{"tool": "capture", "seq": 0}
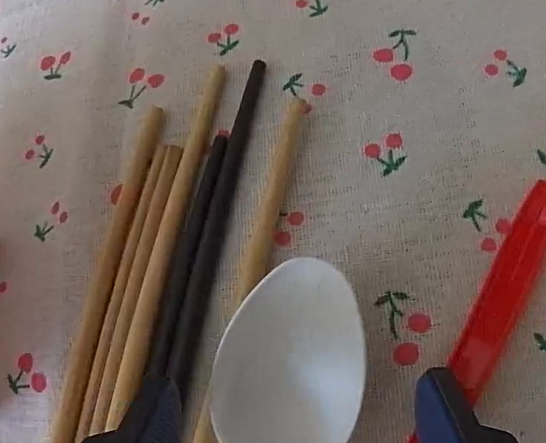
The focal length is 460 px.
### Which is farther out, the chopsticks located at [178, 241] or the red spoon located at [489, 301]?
The chopsticks

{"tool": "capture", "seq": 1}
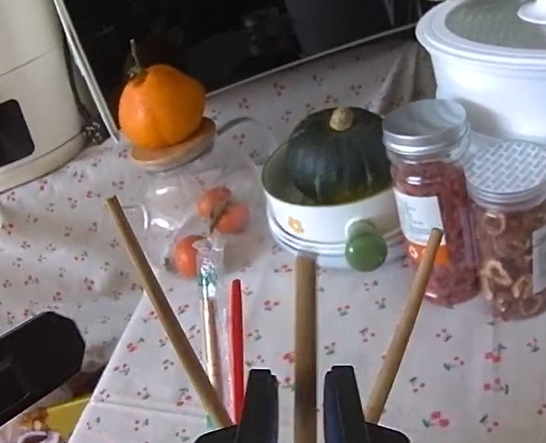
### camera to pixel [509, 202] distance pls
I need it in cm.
32.1 cm

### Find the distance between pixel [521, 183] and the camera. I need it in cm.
31.5 cm

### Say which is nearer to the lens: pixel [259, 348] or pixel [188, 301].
Pixel [259, 348]

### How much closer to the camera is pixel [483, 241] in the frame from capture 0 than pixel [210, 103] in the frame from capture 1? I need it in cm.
48.7 cm

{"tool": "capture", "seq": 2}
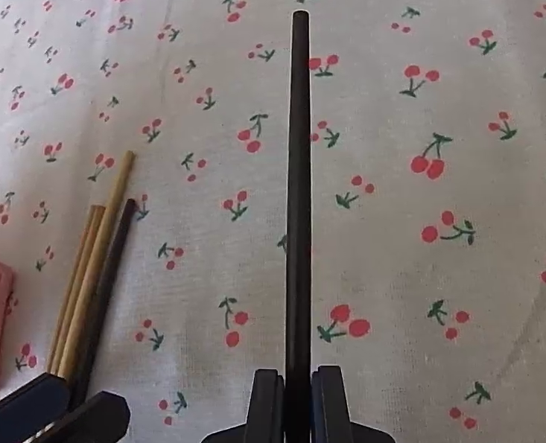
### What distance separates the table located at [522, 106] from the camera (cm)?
18.1 cm

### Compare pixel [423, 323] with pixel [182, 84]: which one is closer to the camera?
Pixel [423, 323]

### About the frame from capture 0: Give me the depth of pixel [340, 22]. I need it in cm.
16.0 cm

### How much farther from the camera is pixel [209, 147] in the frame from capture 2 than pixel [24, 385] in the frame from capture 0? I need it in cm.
8.2 cm

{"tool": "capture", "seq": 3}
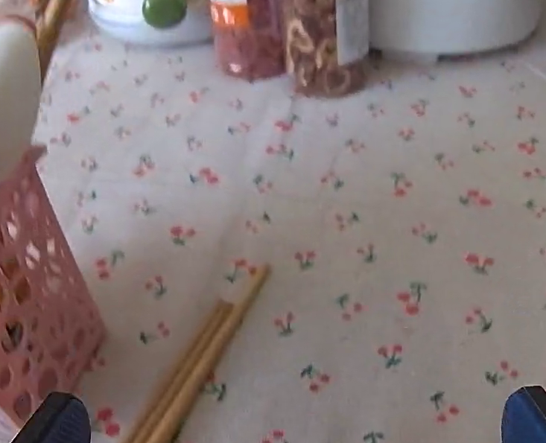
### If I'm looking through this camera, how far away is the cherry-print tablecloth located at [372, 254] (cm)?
26.4 cm

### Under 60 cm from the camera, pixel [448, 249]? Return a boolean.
True

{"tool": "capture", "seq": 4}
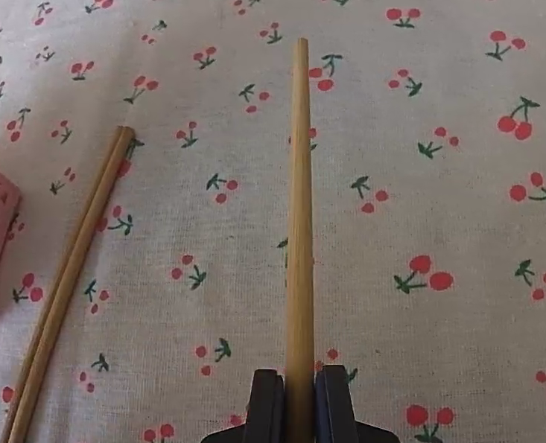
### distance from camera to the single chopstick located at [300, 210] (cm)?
14.8 cm

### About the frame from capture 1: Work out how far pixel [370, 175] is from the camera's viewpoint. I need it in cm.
45.3 cm

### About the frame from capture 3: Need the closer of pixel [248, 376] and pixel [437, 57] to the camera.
Pixel [248, 376]

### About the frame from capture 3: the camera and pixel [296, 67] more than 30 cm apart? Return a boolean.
True

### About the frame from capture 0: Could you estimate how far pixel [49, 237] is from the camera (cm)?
16.3 cm

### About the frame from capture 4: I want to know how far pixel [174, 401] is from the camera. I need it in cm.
17.1 cm

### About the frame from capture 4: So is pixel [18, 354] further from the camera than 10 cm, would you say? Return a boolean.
True

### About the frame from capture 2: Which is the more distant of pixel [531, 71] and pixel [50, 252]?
Pixel [50, 252]

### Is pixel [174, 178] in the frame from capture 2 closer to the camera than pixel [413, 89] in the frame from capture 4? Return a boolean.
False

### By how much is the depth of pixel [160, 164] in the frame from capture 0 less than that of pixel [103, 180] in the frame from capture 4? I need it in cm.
5.6 cm

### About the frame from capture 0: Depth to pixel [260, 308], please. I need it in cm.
12.5 cm

